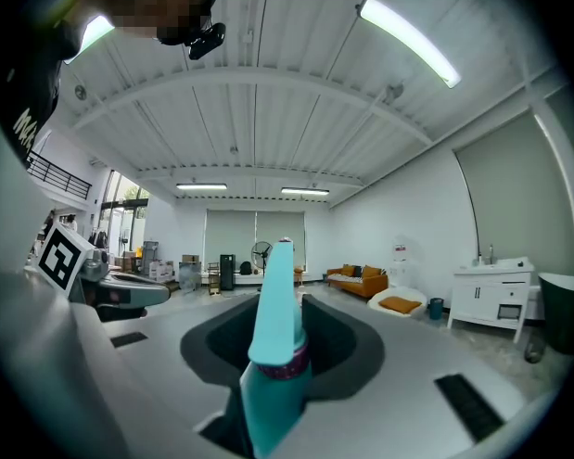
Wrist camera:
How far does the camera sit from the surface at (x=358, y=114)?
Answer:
Approximately 56.6 in.
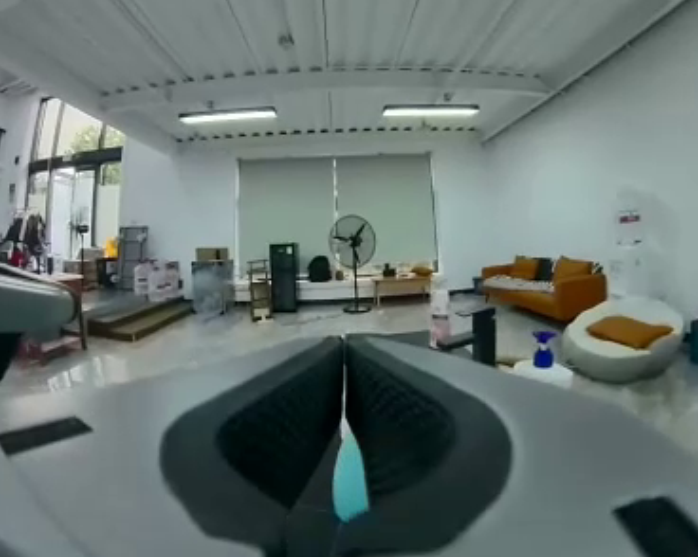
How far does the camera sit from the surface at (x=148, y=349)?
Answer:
Approximately 105.9 in.
